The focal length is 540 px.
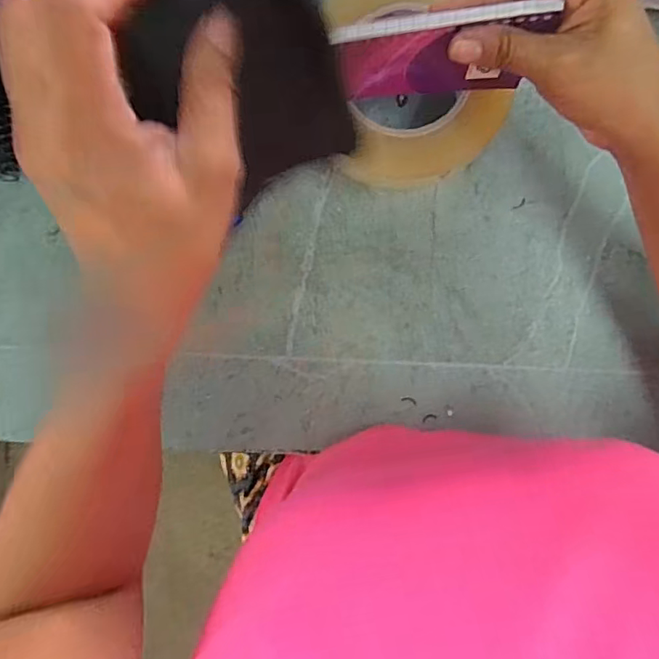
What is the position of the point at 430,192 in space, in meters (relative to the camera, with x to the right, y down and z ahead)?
(0.069, -0.095, 0.358)

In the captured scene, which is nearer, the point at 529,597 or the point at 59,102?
the point at 59,102

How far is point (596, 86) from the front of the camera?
0.735 feet

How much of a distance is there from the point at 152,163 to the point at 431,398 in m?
0.261

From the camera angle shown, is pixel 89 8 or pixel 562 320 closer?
pixel 89 8

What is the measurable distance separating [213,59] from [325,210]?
19.2cm

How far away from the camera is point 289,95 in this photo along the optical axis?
219 mm

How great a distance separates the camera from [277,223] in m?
0.370

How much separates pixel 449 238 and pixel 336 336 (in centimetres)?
10.2

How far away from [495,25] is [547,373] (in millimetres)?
227

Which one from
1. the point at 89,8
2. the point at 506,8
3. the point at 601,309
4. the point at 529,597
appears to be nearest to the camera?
the point at 89,8

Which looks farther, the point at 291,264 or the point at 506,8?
the point at 291,264

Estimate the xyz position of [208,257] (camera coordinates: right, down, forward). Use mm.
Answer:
(-44, -28, 198)

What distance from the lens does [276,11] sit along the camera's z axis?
0.193 metres

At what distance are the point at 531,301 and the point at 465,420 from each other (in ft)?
0.300

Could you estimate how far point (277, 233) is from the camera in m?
0.372

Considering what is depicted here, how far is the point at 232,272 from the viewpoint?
1.235 ft

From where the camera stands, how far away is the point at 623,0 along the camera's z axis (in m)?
0.215

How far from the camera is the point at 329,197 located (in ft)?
1.198

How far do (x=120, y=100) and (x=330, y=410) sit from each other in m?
0.264

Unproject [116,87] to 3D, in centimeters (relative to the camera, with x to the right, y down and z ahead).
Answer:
(-6.3, -7.2, 15.4)

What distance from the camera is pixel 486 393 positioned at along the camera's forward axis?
37.1cm

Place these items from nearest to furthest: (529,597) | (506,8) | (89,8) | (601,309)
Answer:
1. (89,8)
2. (529,597)
3. (506,8)
4. (601,309)
